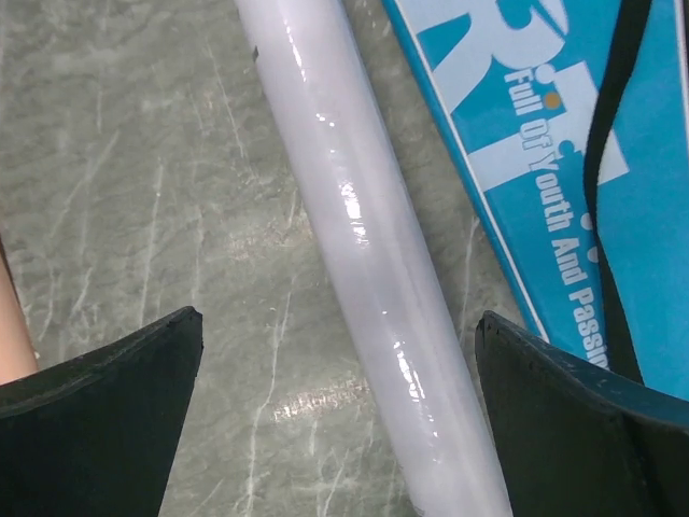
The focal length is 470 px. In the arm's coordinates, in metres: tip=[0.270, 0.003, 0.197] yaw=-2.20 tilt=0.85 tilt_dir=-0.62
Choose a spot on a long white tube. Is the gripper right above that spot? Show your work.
Long white tube: pixel (299, 35)
Where the gripper would land: (351, 281)
Error right in the picture: about -0.030 m
Error up in the picture: about 0.145 m
Picture right, in the arm's axes = (cos(yaw), sin(yaw)) = (cos(-2.20), sin(-2.20)) = (-0.589, -0.808)
Picture up, in the arm's axes = (-sin(yaw), cos(yaw)) = (0.808, -0.589)
Move = error right * picture right + error up * picture up = -0.030 * (-0.589, -0.808) + 0.145 * (0.808, -0.589) = (0.135, -0.061) m
Target = tip + move = (0.270, 0.003) + (0.135, -0.061) = (0.405, -0.058) m
Distance to move = sqrt(0.135^2 + (-0.061)^2) = 0.148 m
Lined up (within 0.02 m)? 0.148 >= 0.02, so no
